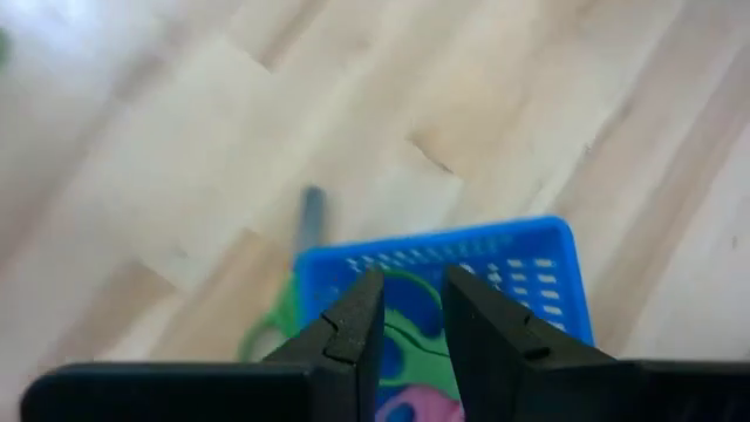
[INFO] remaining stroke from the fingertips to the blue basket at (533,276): 6.3 cm.
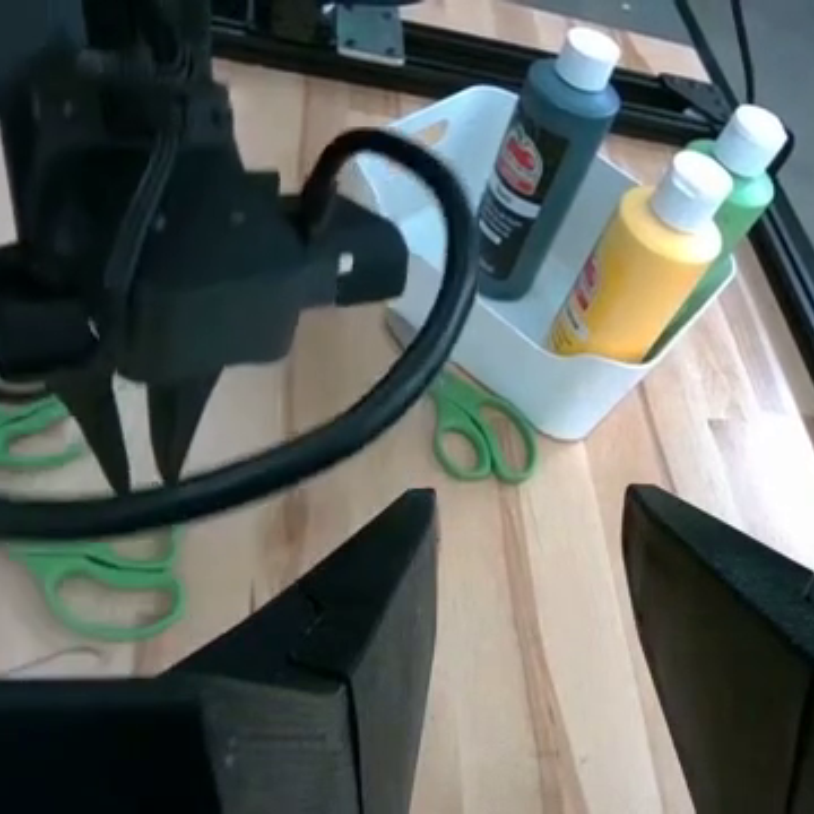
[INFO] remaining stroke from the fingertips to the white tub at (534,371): 26.9 cm.
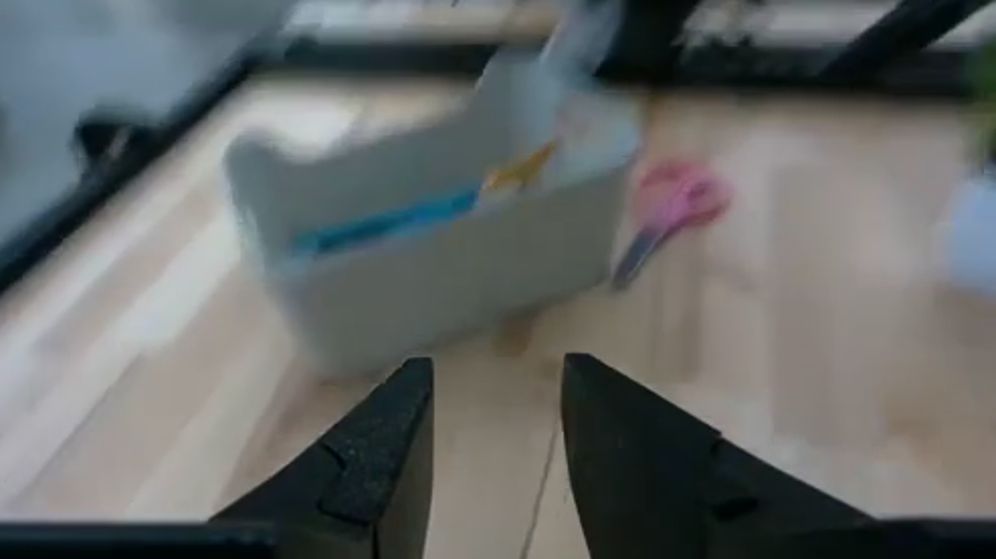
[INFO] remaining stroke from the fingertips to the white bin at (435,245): 17.6 cm.
